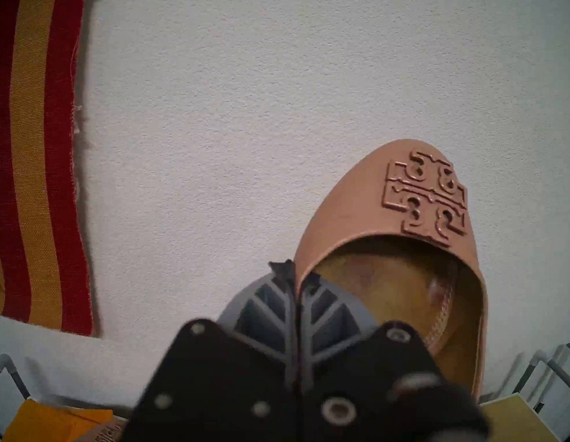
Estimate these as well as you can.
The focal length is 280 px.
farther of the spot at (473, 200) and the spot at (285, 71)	The spot at (473, 200).
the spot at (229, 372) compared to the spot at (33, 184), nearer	The spot at (229, 372).
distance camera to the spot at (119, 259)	32 centimeters.
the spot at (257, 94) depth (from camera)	27 centimeters.
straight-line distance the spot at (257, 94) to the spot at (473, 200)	29 centimeters.
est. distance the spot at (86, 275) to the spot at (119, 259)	4 centimeters.
